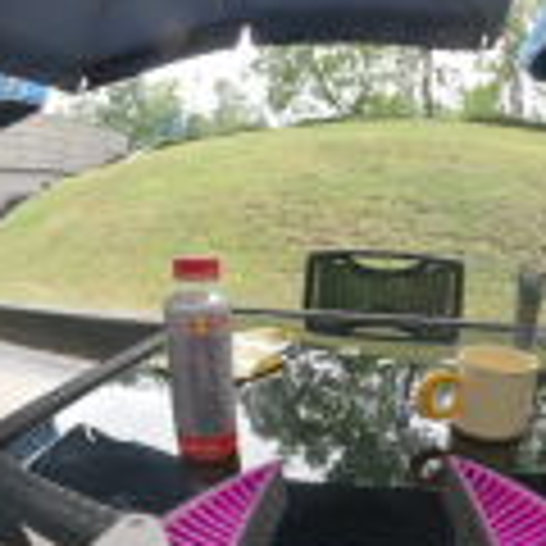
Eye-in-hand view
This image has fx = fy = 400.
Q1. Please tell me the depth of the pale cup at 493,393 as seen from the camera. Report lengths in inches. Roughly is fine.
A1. around 13 inches

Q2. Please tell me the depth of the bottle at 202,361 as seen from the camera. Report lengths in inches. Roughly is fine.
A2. around 12 inches

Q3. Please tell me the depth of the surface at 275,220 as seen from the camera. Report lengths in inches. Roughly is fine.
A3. around 161 inches

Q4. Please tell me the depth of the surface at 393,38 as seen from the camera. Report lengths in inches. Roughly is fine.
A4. around 64 inches

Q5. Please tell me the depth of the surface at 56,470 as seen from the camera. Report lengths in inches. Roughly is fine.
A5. around 11 inches

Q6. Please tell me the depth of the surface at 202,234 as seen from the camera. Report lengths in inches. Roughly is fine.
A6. around 163 inches

